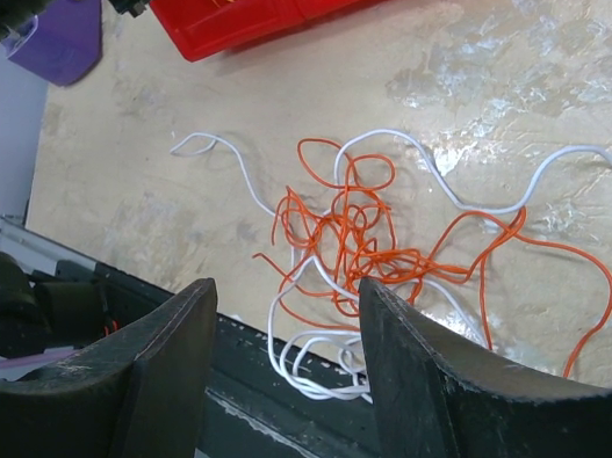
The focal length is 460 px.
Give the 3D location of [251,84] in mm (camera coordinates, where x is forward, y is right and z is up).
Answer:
(371, -45, 118)

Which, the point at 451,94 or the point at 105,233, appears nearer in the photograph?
the point at 451,94

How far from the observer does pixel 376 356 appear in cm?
12.1

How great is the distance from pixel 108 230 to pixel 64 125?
17.6cm

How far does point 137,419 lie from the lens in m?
0.074

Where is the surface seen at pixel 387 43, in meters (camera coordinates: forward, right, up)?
(0.302, 0.053, 0.122)

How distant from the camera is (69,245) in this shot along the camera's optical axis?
525mm

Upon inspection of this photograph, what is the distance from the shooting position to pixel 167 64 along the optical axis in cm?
44.0

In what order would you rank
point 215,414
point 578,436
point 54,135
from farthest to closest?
point 54,135 > point 215,414 > point 578,436

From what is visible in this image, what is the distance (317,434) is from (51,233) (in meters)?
0.429

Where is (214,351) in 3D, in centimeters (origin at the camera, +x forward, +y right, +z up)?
(36.9, -7.5, -10.0)

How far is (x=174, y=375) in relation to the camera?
0.317 feet

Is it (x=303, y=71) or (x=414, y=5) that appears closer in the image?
(x=414, y=5)

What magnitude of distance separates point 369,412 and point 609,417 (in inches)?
10.50

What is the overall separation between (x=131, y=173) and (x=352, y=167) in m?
0.259

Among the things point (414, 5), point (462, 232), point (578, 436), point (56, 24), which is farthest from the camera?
point (56, 24)

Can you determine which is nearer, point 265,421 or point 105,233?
point 265,421

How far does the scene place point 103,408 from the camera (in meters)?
0.061

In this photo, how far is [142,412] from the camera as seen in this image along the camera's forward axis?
0.076 m

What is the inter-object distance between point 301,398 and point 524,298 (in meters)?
0.161

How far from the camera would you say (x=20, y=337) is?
35.8 cm

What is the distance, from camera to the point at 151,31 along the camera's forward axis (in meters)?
0.460

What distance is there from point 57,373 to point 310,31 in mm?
321
